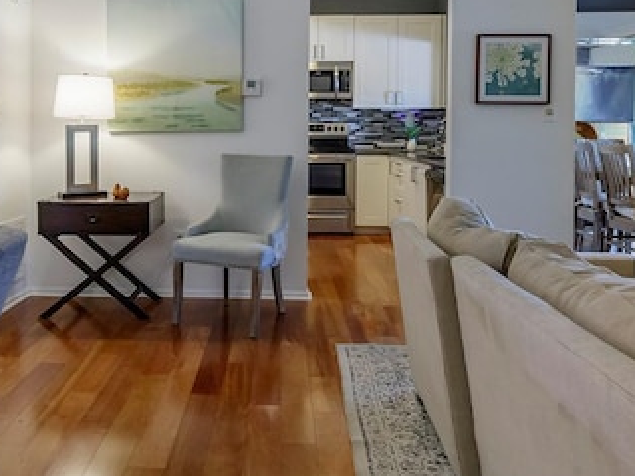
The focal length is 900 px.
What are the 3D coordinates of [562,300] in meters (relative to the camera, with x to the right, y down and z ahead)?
(0.50, 0.13, 1.89)

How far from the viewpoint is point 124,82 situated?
5.68 meters

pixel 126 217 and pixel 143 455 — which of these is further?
pixel 126 217

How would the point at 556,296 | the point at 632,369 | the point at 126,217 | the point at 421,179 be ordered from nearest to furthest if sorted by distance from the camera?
the point at 632,369 < the point at 556,296 < the point at 126,217 < the point at 421,179

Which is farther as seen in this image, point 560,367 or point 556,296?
point 556,296

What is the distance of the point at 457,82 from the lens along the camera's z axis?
5.80 meters

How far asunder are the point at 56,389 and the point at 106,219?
157 centimetres

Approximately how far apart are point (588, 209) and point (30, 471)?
17.9 ft

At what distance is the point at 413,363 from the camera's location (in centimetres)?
351

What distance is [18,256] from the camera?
229 centimetres

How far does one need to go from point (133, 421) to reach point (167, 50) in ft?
9.90

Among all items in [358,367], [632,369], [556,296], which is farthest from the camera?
[358,367]

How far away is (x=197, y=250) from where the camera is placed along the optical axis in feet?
16.2

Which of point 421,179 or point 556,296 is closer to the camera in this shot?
point 556,296

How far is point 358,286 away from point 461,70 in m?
1.64

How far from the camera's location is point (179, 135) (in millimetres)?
5760

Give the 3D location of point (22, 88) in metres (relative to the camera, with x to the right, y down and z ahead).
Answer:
(-1.86, -0.95, 5.55)

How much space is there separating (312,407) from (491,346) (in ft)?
5.09

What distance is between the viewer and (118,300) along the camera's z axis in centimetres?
532

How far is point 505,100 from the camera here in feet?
19.1

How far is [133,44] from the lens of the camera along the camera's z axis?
5.66 metres

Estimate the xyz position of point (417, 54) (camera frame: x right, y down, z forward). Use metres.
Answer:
(1.02, -1.89, 9.56)

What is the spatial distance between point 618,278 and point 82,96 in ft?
13.2
